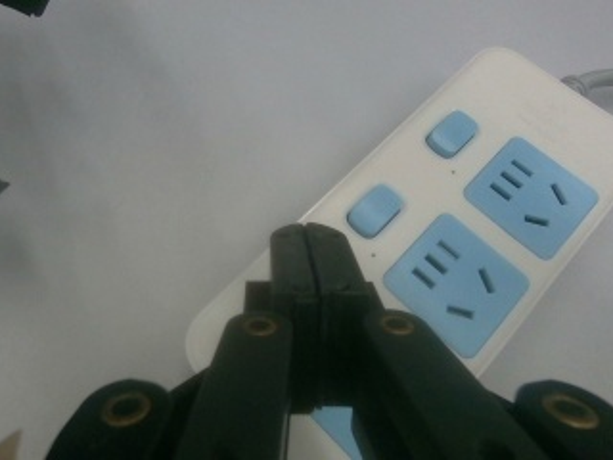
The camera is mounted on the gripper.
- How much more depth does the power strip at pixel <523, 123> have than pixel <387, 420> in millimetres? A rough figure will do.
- ~96 mm
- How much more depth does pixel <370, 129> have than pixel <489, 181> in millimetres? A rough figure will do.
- ~34 mm
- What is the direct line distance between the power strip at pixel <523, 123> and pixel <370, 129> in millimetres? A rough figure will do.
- ~57 mm
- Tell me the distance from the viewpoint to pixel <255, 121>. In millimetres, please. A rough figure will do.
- ~178 mm
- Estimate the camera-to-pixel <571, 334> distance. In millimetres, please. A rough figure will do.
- ~161 mm
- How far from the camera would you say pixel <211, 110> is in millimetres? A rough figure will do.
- ~177 mm
